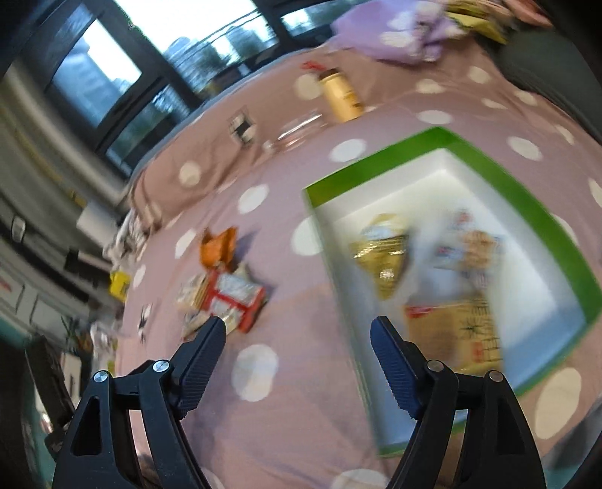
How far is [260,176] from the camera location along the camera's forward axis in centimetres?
47.6

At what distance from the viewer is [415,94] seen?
41.1 centimetres

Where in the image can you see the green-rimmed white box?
(376, 171)

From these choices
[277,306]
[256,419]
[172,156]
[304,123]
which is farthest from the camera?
[172,156]

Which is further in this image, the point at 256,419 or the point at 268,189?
the point at 268,189

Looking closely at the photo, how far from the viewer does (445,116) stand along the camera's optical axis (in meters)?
0.32

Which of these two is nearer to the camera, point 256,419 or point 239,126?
point 256,419

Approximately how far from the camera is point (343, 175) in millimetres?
253

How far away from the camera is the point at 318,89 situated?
45.4 cm

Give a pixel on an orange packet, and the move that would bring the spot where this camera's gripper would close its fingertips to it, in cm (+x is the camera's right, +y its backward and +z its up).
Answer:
[459, 331], offset (12.1, -1.0, -2.0)

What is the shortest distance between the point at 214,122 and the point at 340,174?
44.8cm

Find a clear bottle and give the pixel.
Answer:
(297, 129)

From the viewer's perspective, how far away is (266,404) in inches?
8.25

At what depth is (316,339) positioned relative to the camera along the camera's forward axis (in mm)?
229

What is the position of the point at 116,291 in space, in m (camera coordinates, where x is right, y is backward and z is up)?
(-0.804, -0.778, -0.150)

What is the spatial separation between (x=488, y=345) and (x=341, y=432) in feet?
0.47

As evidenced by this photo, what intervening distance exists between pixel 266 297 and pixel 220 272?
0.07m

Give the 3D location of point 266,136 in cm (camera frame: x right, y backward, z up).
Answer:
(-8.3, -52.3, 30.3)

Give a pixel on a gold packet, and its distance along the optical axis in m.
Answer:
[384, 263], 0.201 m

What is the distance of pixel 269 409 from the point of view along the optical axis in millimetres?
205
